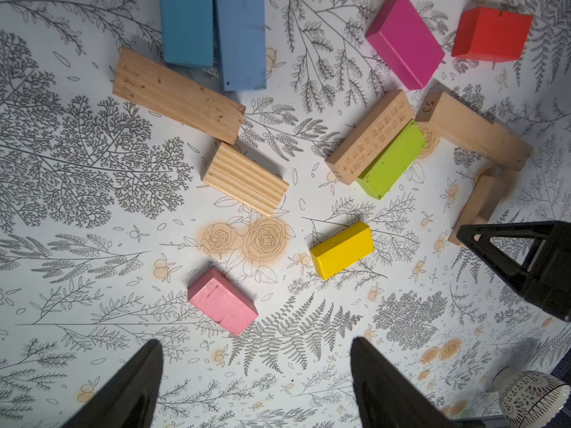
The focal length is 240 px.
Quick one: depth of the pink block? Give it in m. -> about 0.201 meters
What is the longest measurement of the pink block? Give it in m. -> about 0.063 meters
